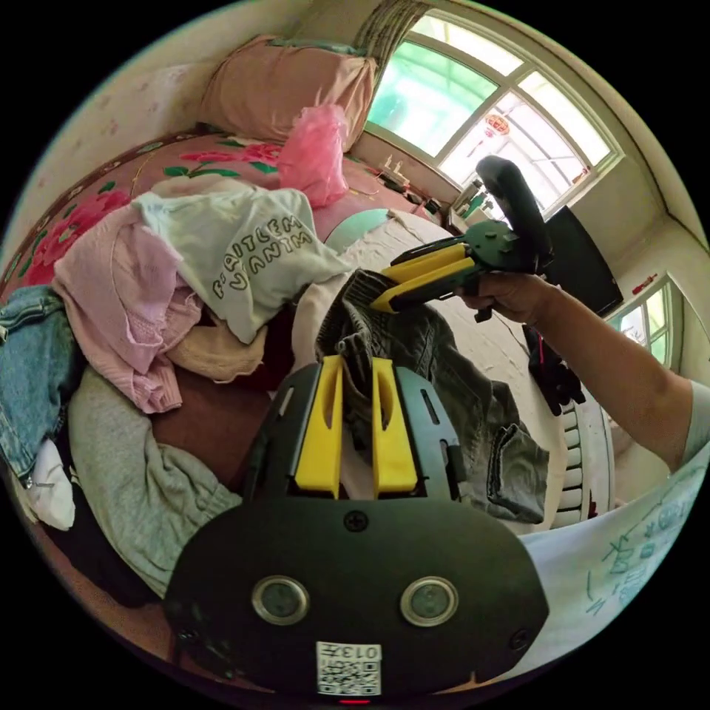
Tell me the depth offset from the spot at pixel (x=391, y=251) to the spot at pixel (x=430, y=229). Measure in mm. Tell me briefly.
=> Approximately 326 mm.
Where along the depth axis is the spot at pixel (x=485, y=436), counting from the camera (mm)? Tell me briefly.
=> It's about 459 mm away.
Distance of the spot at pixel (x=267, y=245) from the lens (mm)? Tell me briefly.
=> The depth is 371 mm.
